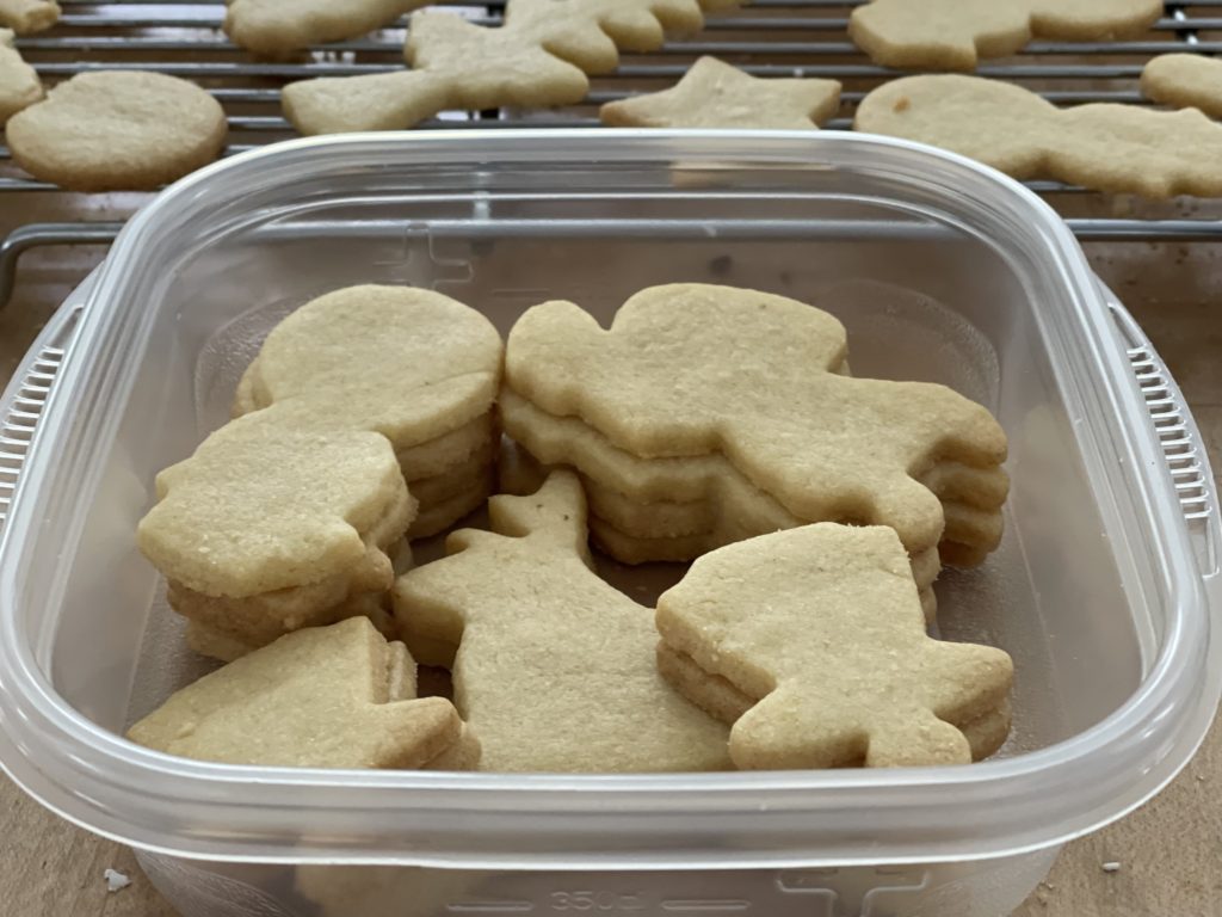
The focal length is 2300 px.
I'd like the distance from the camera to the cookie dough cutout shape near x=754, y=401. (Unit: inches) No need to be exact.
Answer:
Close to 13 in.
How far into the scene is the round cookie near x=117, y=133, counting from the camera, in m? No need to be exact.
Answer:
Looks like 0.40 m.
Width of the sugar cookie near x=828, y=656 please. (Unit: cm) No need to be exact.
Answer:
Just about 3 cm.
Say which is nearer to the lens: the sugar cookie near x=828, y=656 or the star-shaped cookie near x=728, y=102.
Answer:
The sugar cookie, it seems.
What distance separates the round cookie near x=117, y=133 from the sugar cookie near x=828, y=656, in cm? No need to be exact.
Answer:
About 18 cm.
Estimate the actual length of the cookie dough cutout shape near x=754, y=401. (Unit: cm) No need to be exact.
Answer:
About 7 cm.
